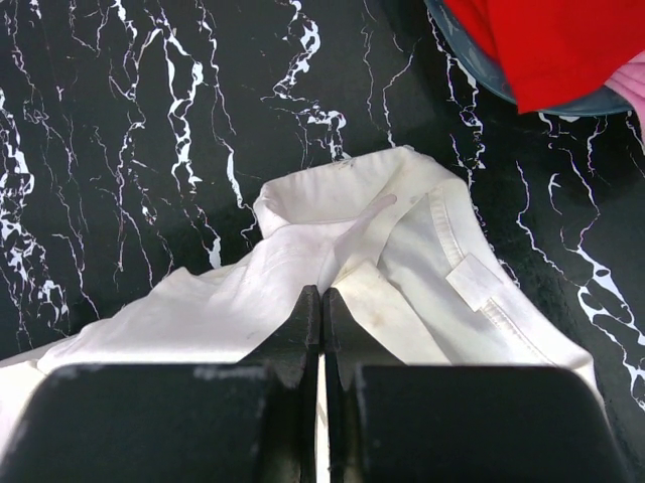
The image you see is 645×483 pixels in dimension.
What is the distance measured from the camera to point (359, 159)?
0.288 meters

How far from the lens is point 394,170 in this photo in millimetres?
279

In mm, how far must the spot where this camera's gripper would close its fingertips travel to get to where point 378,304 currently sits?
134

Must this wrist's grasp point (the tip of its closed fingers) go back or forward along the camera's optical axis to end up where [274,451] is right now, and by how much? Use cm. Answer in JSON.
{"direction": "back", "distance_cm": 10.5}

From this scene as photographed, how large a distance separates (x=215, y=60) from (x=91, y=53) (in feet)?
0.466

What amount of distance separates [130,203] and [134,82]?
0.376 feet

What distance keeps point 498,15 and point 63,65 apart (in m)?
0.407

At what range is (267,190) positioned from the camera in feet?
0.964

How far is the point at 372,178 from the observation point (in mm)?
281

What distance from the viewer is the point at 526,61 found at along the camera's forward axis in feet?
0.620

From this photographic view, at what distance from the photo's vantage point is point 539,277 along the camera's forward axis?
0.861 feet

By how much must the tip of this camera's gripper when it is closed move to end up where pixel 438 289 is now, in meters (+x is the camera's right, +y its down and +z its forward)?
(0.079, 0.011, 0.122)

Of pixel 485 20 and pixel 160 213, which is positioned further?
pixel 160 213

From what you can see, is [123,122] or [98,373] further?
[123,122]

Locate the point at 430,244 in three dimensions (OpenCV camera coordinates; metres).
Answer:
(0.072, -0.001, 0.274)

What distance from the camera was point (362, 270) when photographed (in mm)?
277

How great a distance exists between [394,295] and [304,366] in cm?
20.8

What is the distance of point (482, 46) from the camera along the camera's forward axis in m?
0.205

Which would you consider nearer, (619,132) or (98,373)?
(98,373)

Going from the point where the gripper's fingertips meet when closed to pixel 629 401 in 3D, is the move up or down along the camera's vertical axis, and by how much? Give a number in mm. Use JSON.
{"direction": "down", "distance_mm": 79}

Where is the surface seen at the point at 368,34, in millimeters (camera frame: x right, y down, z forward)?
(32, -164, 303)

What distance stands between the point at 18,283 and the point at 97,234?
4.34 inches

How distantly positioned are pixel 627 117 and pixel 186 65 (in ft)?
1.124

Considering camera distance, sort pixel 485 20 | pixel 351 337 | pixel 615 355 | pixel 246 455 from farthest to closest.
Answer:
pixel 615 355 → pixel 485 20 → pixel 351 337 → pixel 246 455

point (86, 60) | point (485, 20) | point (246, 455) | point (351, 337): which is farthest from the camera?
point (86, 60)

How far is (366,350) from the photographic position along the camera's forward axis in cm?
8.6

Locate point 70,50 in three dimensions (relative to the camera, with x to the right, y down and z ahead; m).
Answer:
(-0.257, -0.195, 0.390)
